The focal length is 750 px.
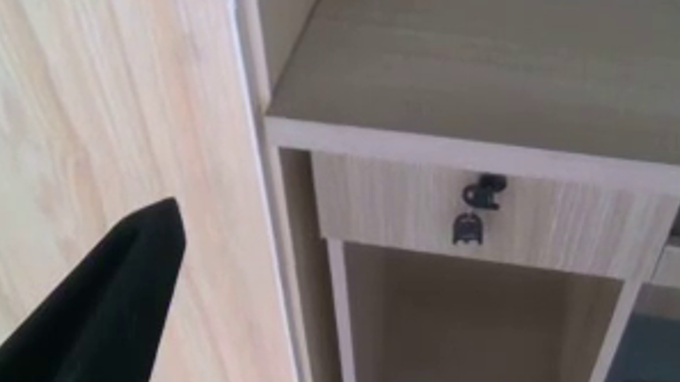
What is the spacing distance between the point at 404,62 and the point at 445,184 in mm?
97

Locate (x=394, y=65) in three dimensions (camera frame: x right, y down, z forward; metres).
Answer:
(0.041, -0.091, 0.557)

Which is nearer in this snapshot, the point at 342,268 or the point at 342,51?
the point at 342,51

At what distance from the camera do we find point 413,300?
1003 millimetres

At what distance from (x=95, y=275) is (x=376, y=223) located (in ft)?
1.56

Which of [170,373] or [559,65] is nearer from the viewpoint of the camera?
[559,65]

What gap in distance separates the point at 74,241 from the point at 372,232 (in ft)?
0.85

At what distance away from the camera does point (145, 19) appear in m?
0.49

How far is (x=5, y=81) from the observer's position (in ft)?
1.78

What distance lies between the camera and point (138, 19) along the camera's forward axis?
487mm

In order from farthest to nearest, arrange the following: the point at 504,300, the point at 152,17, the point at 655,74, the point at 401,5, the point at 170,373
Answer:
1. the point at 504,300
2. the point at 170,373
3. the point at 401,5
4. the point at 655,74
5. the point at 152,17

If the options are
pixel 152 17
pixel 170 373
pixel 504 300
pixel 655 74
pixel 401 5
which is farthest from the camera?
pixel 504 300

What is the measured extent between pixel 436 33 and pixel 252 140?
0.17 m

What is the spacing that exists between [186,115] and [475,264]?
0.61 m

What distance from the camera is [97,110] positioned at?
1.789 ft

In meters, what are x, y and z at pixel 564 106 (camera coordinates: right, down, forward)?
(0.156, -0.058, 0.519)

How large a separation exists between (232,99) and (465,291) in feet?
1.92

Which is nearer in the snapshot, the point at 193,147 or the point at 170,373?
the point at 193,147

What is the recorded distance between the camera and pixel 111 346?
0.10 metres

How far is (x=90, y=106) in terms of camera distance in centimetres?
54.5

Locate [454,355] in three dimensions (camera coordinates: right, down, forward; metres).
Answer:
(0.147, 0.213, 0.946)

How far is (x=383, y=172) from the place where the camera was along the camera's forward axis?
0.54 metres

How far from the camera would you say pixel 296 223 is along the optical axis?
61.6cm
